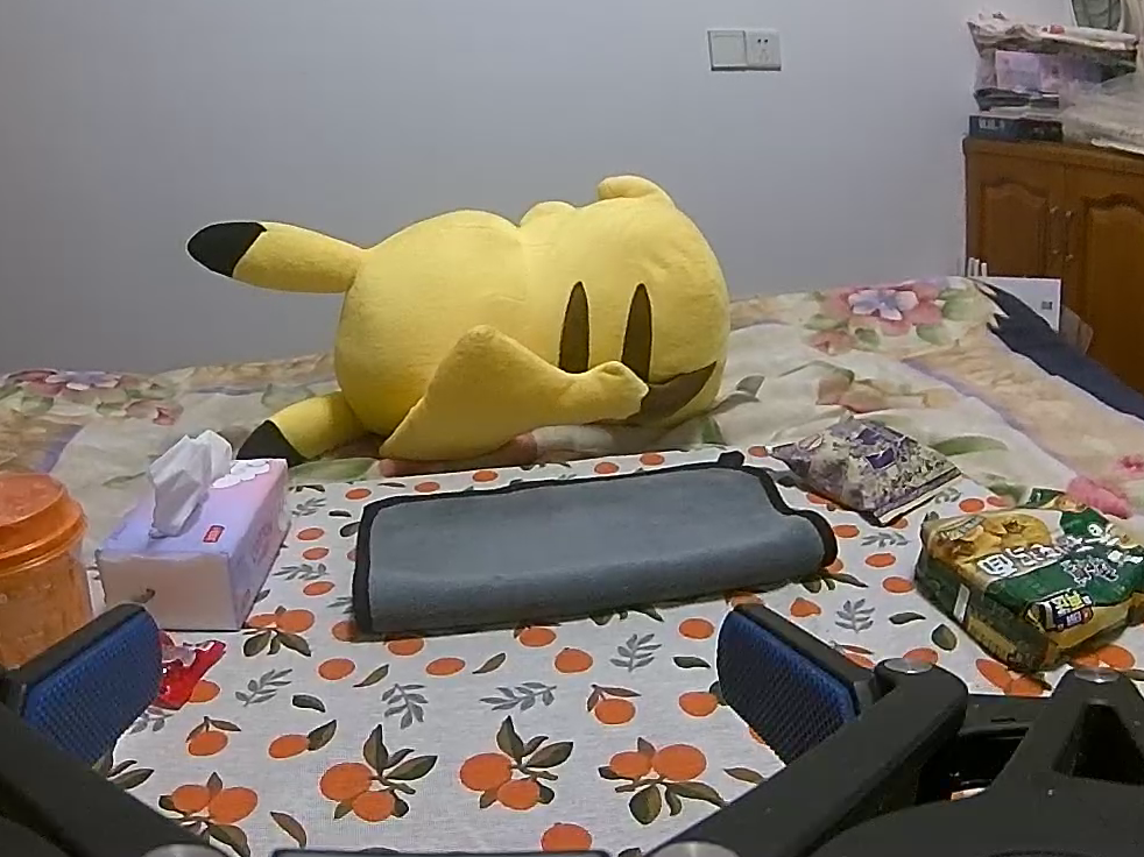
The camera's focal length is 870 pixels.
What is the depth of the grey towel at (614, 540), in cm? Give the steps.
True span ≈ 29.4 cm
Opposite edges: (353, 575), (815, 514)
Span in pixels = √((815 - 353)² + (575 - 514)²) = 466 px
Depth = focal length · true span / span in pixels = 870 · 29.4 / 466 = 54.9 cm
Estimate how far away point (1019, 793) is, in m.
0.061
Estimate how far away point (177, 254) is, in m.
1.810
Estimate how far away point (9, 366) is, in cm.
187.1
